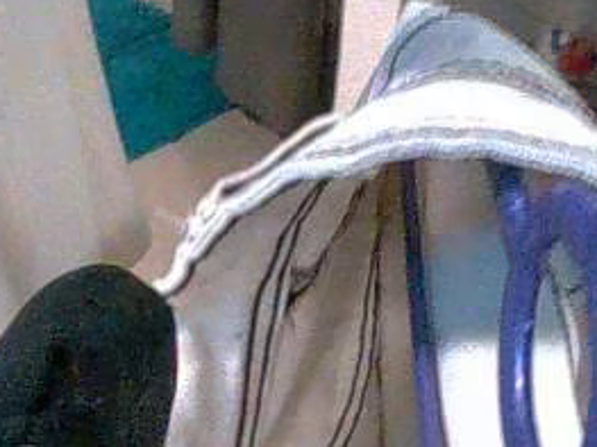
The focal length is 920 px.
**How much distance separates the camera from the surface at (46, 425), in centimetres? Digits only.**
7.1

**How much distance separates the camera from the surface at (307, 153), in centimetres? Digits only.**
12.7

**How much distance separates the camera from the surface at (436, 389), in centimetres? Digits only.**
15.9

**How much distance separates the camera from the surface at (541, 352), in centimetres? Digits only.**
11.9

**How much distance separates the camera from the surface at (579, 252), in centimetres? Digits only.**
9.3

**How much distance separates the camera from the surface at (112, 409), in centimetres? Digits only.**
7.9

